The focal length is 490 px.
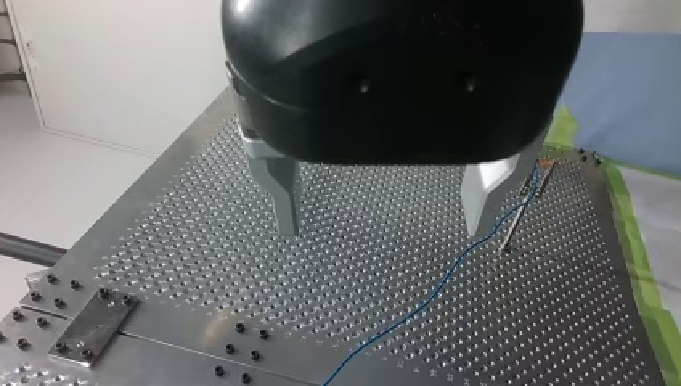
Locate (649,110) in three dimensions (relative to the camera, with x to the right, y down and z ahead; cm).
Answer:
(76.8, -24.8, 123.8)

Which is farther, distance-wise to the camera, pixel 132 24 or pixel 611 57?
pixel 132 24

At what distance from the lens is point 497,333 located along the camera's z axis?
0.643 m

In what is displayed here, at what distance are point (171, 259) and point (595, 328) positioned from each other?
0.588 m

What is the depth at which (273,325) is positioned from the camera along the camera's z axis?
0.603 metres

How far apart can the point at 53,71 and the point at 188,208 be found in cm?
142.5

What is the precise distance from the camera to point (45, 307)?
0.577 meters

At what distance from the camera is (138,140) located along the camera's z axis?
191.1 centimetres

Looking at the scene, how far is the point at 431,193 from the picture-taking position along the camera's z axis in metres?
0.866

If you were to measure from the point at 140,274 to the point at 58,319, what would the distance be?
0.104 m

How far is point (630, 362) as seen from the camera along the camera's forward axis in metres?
0.637

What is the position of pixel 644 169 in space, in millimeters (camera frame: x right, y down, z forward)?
(648, -84, 1063)

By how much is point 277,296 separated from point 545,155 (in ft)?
2.254

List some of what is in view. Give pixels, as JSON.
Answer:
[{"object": "cable", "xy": [434, 293]}]

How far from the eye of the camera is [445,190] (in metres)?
0.881

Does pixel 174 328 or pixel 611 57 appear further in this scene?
pixel 611 57

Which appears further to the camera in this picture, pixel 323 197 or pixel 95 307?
pixel 323 197

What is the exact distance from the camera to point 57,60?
1.764 metres
